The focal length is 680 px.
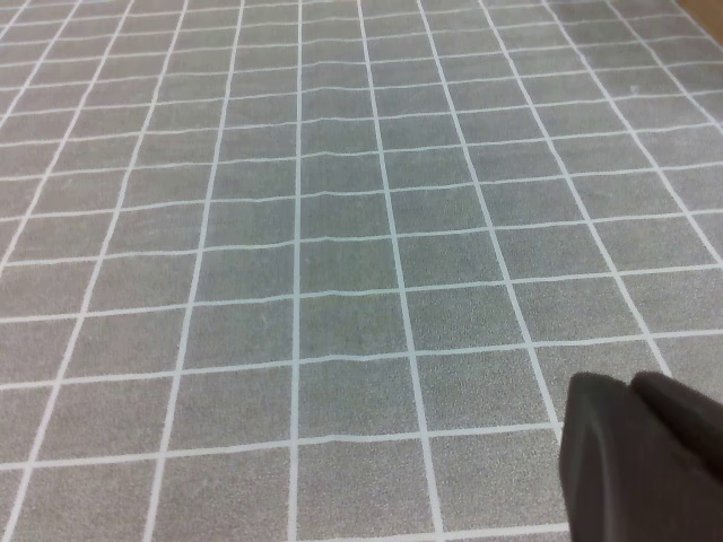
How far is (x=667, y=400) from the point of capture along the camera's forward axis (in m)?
0.095

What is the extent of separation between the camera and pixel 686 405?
0.306ft

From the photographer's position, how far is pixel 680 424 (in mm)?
86

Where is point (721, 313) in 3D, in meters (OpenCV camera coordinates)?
(0.152, 0.014, 0.288)

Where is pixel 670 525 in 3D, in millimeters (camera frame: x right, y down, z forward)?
(21, 17, 47)

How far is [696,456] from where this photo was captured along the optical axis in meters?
0.075

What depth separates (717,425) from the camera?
0.284 feet

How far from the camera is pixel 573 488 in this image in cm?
10.7

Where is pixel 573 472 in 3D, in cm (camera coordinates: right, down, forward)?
(3.4, 3.0, 10.8)

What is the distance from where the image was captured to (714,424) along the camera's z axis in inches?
3.43

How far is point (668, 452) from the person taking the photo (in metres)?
0.074

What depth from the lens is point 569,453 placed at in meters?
0.111
